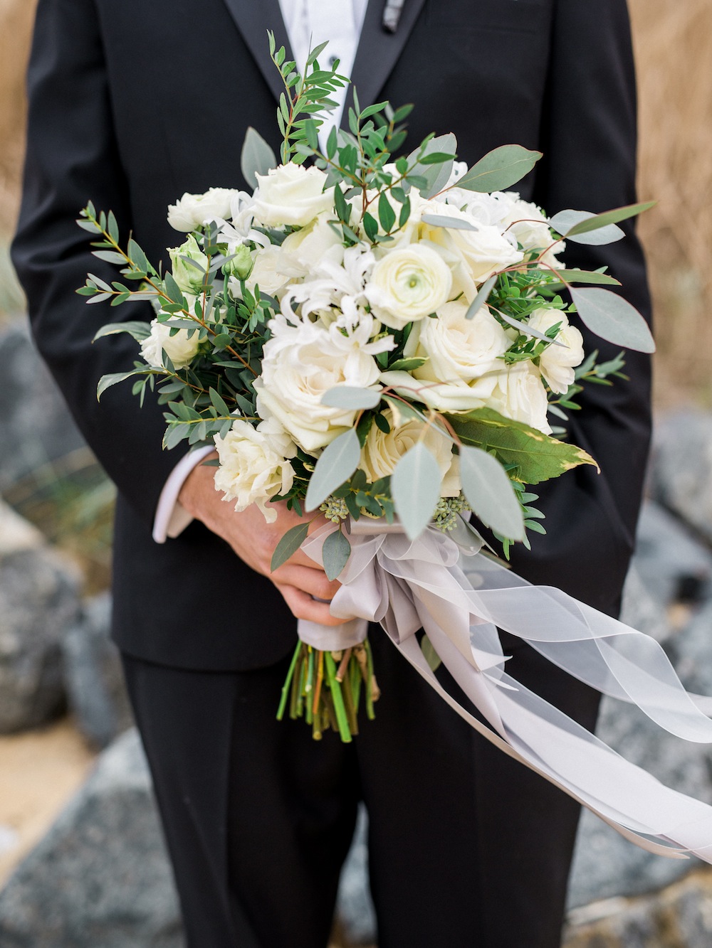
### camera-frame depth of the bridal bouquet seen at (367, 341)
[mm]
About 785mm

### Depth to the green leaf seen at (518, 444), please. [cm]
About 80.3cm

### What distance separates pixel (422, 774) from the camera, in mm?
About 1073mm

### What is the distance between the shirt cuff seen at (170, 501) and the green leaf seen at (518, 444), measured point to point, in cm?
About 33.9cm

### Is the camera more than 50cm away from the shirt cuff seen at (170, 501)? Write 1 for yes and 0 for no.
1

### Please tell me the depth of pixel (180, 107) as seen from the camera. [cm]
About 102.7cm

